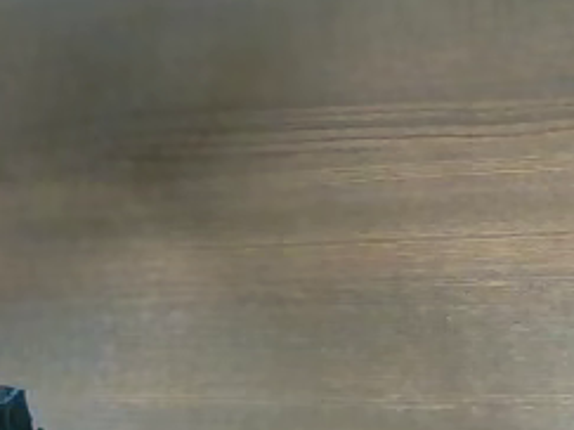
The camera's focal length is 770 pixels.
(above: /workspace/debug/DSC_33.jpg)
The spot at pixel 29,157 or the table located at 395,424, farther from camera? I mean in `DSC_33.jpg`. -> The spot at pixel 29,157.
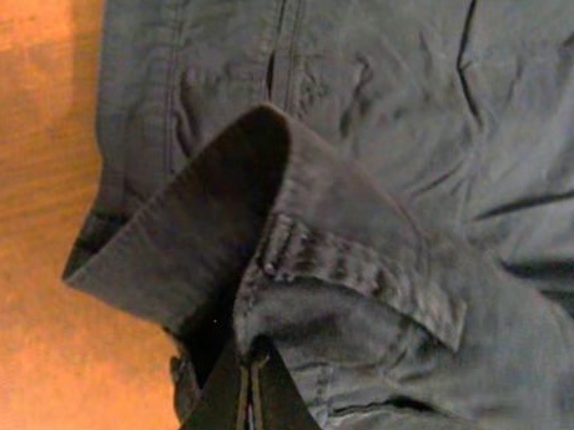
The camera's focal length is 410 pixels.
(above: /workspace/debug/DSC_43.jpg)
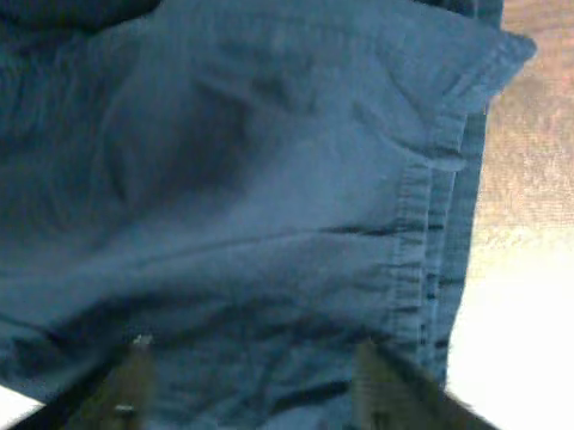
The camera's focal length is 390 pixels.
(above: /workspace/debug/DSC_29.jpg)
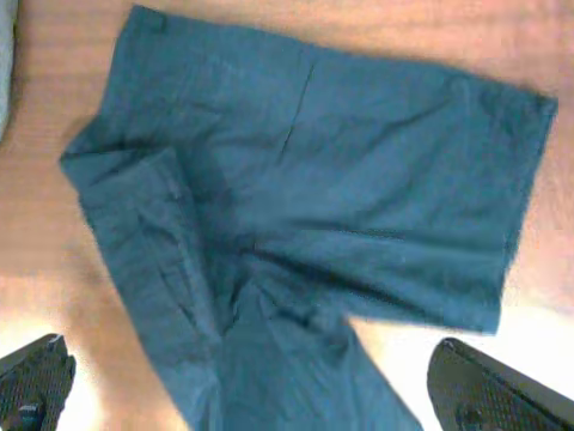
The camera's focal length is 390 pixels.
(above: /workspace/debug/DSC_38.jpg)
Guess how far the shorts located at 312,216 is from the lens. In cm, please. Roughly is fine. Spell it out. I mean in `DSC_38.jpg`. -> Forty-five centimetres.
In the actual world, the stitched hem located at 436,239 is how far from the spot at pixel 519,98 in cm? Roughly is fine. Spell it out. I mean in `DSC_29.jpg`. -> Eight centimetres.
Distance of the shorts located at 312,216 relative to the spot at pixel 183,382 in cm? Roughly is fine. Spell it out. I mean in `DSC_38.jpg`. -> Twenty-three centimetres.
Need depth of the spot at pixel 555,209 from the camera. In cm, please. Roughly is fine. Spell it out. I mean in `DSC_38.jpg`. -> Forty-three centimetres.
